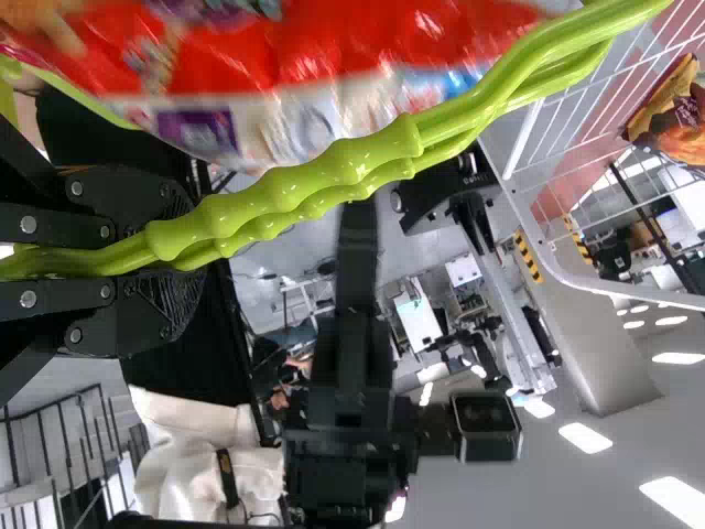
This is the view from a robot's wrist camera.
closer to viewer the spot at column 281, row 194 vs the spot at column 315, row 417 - the spot at column 281, row 194
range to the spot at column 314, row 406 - 246 mm
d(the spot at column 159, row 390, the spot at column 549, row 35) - 1097 mm
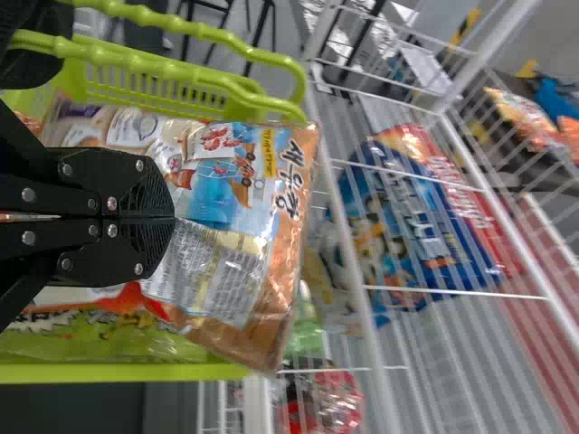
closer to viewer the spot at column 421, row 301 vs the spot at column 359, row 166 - the spot at column 421, row 301
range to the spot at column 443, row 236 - 460 mm
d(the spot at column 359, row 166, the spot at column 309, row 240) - 157 mm
